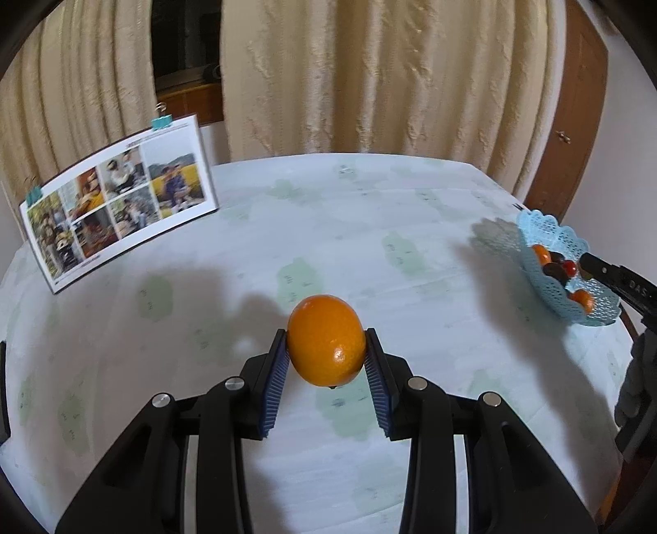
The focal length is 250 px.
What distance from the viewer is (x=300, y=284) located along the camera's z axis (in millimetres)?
242

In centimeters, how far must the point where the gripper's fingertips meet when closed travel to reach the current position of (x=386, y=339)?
9.1

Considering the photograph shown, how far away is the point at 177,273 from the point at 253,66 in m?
0.53

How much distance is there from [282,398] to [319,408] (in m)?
0.03

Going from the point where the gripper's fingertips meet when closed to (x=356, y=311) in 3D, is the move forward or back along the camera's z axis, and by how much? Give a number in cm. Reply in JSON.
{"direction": "forward", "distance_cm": 9.1}

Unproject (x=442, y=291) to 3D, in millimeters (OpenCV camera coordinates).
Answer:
(120, 20, 242)

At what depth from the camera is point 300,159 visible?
0.41 meters

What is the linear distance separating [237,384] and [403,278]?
0.691ft

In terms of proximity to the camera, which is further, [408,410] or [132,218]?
[132,218]

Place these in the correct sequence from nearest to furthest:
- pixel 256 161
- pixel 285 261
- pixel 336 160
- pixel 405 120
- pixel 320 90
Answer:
pixel 285 261
pixel 256 161
pixel 336 160
pixel 320 90
pixel 405 120

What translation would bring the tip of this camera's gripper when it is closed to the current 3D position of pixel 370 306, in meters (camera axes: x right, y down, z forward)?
(0.041, -0.003, 0.095)

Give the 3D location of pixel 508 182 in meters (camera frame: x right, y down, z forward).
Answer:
(0.758, -0.368, 0.804)

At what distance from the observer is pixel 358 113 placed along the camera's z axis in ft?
1.78

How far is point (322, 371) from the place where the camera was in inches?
4.09

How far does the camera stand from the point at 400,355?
19.2 cm

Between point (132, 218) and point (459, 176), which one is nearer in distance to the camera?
point (132, 218)

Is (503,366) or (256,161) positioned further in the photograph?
(256,161)

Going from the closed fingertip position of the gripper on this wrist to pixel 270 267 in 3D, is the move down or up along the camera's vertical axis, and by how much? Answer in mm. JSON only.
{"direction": "up", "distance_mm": 39}

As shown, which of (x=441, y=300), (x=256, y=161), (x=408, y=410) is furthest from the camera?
(x=256, y=161)

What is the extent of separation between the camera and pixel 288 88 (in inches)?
18.72

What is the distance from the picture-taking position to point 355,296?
0.23 metres

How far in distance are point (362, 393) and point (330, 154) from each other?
39.5 cm

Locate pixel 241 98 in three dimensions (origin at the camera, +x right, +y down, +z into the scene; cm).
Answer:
(-20.3, -41.3, 47.7)

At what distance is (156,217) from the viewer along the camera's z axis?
0.28m

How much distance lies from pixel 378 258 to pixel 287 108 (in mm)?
478

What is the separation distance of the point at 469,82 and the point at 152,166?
85.8 centimetres

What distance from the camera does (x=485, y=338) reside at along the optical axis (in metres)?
0.20
